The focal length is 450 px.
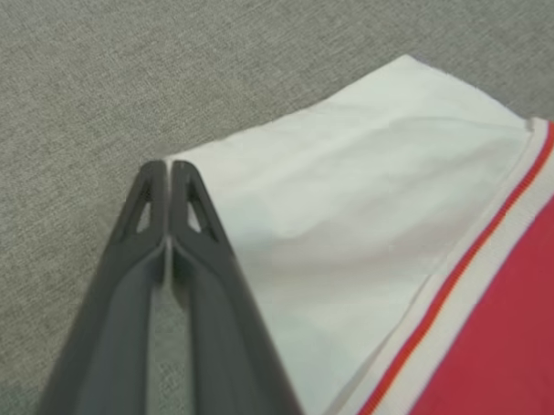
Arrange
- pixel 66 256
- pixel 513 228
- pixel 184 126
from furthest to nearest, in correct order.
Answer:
pixel 513 228 > pixel 184 126 > pixel 66 256

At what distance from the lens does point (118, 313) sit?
0.216ft

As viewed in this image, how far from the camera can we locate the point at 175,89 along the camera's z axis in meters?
0.17

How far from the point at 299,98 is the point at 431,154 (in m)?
0.05

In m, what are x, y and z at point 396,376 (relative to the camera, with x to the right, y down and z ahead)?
(0.035, 0.051, 0.158)

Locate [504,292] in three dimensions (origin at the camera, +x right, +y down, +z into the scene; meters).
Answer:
(0.074, 0.027, 0.178)

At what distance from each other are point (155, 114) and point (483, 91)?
0.13 m

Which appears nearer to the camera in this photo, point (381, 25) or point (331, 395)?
point (331, 395)

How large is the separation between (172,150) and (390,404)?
0.11m

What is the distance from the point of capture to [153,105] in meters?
0.16

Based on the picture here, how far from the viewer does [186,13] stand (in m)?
0.18

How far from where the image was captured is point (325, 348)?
15.9cm

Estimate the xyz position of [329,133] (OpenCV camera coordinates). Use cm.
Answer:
(1.9, -2.8, 17.4)

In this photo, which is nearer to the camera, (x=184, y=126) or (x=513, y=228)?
(x=184, y=126)

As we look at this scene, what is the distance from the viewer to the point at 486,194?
186 millimetres

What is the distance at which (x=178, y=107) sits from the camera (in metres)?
0.17

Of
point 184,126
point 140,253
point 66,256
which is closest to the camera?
point 140,253

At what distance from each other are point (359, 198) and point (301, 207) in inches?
0.86

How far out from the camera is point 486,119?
19.6cm

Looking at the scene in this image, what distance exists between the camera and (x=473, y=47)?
0.21 m

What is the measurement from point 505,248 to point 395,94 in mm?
66

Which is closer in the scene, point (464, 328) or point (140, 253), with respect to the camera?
point (140, 253)

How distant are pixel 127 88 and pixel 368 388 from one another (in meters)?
0.13
